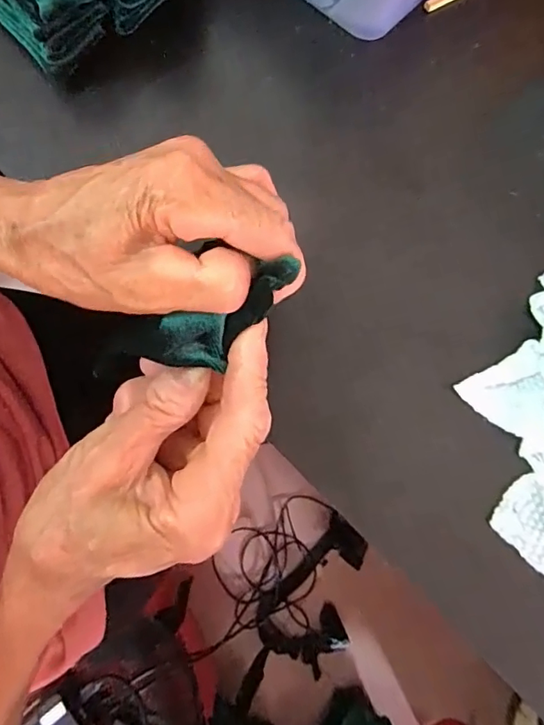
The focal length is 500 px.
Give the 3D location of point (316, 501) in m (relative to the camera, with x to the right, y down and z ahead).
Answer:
(0.075, 0.239, 1.002)

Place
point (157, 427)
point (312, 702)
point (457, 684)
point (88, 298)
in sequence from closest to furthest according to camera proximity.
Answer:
point (88, 298) < point (157, 427) < point (457, 684) < point (312, 702)

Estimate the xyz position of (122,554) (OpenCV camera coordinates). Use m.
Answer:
(-0.056, 0.067, 0.199)

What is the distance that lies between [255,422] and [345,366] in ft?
0.306

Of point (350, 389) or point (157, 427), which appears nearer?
point (157, 427)

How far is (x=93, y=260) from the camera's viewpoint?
16.8 cm

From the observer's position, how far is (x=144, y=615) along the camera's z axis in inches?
27.55

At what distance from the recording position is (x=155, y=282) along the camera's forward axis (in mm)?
170

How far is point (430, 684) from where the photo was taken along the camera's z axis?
1.000 meters

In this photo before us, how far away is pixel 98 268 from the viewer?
0.555ft

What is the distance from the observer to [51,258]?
0.565 ft

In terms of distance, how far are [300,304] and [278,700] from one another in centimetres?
112.2

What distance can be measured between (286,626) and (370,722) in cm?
16.8

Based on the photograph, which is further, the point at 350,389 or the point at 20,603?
the point at 350,389

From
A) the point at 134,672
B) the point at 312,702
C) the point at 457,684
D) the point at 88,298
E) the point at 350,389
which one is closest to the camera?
the point at 88,298

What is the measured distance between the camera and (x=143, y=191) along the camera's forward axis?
15.8cm

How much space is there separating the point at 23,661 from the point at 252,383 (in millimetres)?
141

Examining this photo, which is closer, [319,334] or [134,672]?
[319,334]

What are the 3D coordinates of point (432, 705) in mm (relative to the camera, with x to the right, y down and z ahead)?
(258, 549, 1001)

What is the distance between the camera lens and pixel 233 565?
0.993 meters

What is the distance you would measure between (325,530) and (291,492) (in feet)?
0.279

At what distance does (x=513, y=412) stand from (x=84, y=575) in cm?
20.9

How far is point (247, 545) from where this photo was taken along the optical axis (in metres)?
0.995
